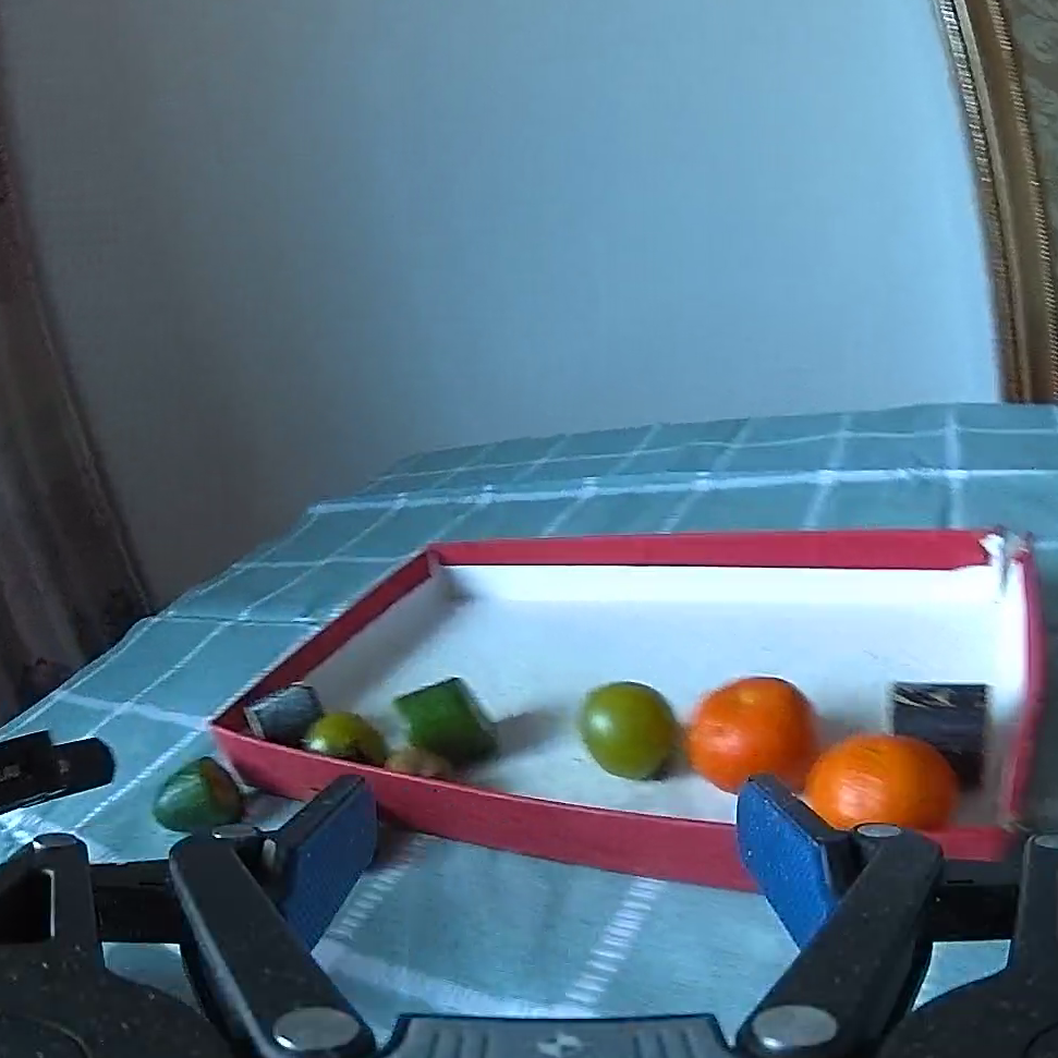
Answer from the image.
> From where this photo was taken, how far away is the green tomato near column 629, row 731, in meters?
The green tomato near column 629, row 731 sits about 0.282 meters away.
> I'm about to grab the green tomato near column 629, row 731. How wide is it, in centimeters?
Looks like 3.6 centimeters.
